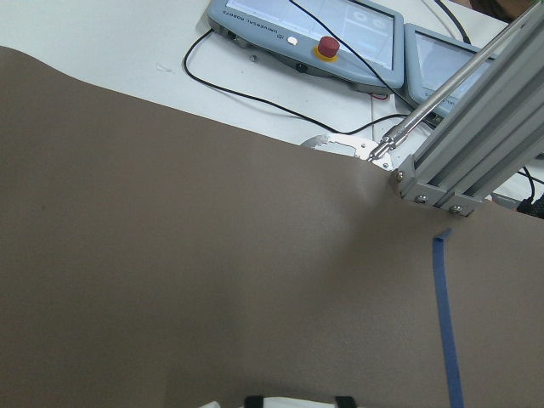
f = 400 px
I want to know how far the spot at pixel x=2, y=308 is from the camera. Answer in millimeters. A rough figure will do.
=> 206 mm
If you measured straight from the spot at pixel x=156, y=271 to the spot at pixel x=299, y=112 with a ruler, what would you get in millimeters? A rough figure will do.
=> 347 mm
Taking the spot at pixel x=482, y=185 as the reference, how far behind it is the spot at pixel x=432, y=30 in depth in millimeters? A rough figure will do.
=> 440 mm
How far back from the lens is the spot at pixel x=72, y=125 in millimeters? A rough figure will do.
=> 283 mm
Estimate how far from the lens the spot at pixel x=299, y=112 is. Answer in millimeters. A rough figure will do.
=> 527 mm
